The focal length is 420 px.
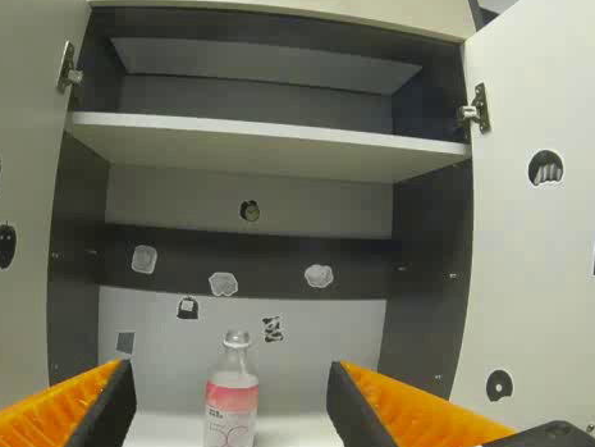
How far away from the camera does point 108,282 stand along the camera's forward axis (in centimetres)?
58.9

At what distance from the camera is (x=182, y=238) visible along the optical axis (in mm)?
611

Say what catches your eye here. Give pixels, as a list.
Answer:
- clear bottle (232, 416)

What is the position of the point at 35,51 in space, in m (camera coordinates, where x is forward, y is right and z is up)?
(0.259, -0.214, 0.159)

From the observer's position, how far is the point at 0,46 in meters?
0.205

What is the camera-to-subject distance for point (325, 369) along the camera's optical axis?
651mm

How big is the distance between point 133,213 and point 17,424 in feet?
1.810

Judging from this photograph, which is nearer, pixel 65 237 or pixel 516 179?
pixel 516 179

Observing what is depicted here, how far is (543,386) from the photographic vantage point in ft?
0.916

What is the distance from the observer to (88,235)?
0.515m

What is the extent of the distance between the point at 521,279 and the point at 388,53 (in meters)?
0.364

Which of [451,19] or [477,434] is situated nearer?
[477,434]

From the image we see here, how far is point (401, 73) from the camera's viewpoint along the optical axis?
570 mm

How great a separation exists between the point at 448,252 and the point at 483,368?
17.8 cm

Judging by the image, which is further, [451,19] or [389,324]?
[389,324]

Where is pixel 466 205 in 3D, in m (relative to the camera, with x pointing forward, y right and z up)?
(0.463, 0.204, 0.020)

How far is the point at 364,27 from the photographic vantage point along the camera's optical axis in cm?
43.3

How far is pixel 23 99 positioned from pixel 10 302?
0.192m
